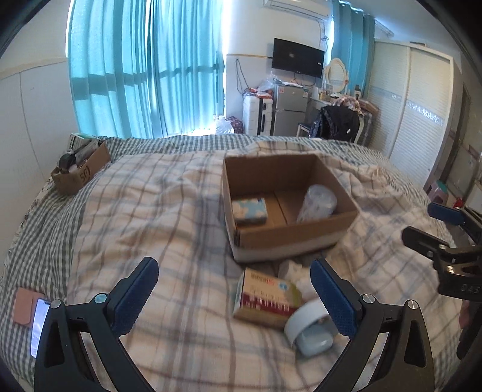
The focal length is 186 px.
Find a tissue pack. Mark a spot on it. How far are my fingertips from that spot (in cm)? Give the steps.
Where the fingertips would meet: pixel (233, 254), depth: about 13.1 cm
Tissue pack: pixel (249, 211), depth: about 37.7 cm
Ahead = object depth - fingertip depth = 37.7 - 13.1 = 24.6 cm
Right of the fingertips: about 3.3 cm
Down from the fingertips: about -2.5 cm
Distance = sqrt(ahead^2 + right^2 + down^2) = sqrt(24.6^2 + 3.3^2 + (-2.5)^2) = 24.9 cm
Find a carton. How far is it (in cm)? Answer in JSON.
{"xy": [267, 297], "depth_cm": 22.7}
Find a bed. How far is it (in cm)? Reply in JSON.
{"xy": [144, 211], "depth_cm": 34.4}
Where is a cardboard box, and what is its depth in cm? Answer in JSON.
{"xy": [288, 232], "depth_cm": 25.2}
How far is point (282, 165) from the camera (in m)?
0.394
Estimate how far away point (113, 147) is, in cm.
61.7
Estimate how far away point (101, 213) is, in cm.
31.9
